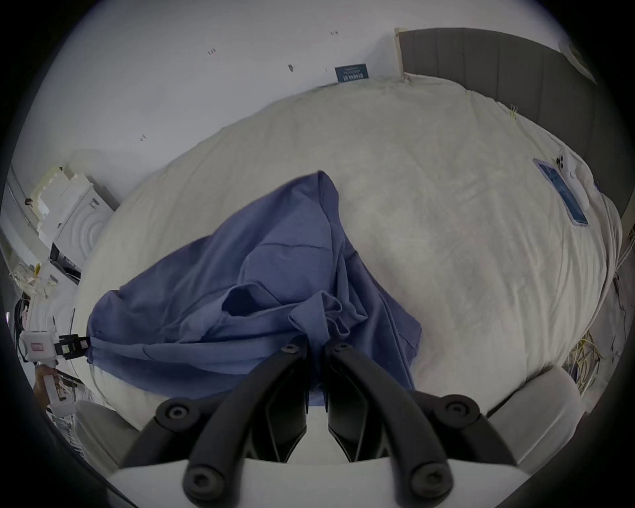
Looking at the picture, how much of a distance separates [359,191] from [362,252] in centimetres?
8.1

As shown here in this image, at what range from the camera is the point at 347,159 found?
0.245 metres

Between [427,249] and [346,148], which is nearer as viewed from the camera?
[427,249]

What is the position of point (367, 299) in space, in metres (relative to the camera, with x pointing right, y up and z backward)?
(0.037, -0.033, -0.135)

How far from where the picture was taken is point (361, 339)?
0.386ft

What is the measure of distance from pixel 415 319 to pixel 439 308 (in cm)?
2.3

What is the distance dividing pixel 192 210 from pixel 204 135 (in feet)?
3.015

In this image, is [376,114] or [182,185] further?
[182,185]

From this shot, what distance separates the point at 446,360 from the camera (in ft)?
0.342

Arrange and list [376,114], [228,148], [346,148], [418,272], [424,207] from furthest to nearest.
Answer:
1. [228,148]
2. [376,114]
3. [346,148]
4. [424,207]
5. [418,272]

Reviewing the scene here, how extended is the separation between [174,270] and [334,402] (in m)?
0.250

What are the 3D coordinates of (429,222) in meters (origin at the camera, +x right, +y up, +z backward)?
(0.110, 0.032, -0.163)

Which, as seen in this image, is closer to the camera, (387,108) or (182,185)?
(387,108)

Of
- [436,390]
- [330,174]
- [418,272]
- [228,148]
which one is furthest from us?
[228,148]

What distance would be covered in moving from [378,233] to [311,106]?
54.4 centimetres

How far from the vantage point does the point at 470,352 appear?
0.100m

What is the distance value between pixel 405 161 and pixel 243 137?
0.468 metres

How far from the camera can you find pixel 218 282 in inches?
7.40

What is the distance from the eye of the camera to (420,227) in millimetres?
164

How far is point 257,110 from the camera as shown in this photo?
2.613 ft

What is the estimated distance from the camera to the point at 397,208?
18.1 centimetres

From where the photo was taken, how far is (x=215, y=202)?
0.277m

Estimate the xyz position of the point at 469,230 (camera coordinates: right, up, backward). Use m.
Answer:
(0.150, 0.024, -0.147)
